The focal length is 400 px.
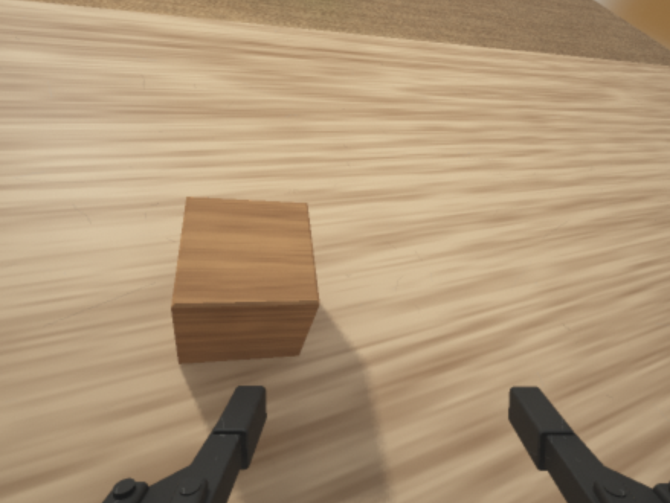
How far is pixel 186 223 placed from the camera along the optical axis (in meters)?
0.16

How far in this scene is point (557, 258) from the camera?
0.27 metres

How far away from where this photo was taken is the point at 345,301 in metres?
0.21

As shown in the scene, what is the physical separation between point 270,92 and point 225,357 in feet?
0.70

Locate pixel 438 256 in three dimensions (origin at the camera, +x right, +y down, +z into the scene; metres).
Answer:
(0.065, 0.002, 0.245)

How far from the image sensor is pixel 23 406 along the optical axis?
158 mm

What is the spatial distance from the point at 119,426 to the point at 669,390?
10.84 inches

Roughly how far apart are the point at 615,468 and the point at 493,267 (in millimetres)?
113

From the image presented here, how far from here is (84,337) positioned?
0.575ft

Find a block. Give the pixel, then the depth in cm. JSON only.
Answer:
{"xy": [243, 281], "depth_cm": 14.8}

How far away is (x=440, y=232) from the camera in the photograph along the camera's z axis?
10.13 inches

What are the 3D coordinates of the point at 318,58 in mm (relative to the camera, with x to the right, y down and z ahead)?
(-15, -181, 356)

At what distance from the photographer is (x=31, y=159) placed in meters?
0.22

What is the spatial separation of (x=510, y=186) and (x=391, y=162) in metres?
0.10

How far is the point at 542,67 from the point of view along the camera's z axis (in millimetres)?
475
